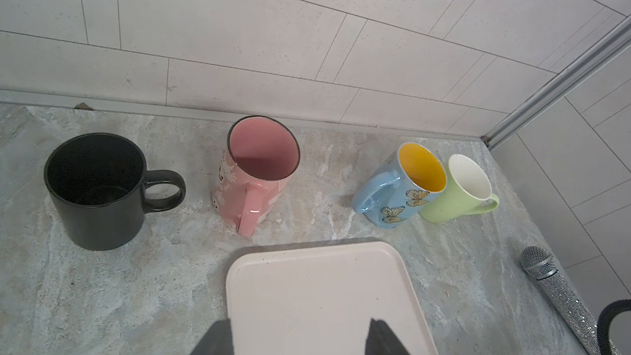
Which edge of the image, left or right, is the black mug near (96, 173) closer to than the gripper is?
[A] right
[B] left
=> B
In this frame rotated by 180 degrees, is the pink mug near (260, 159) to the right or left of the black mug near (96, 173)?
[A] left
[B] right
=> A
